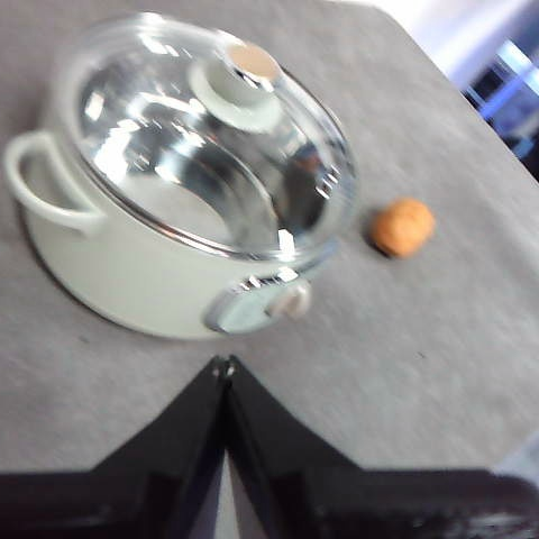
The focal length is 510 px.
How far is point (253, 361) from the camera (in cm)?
45.1
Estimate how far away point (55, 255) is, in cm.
37.0
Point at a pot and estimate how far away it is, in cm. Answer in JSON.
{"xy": [182, 182], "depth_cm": 51.0}
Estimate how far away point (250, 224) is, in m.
0.482
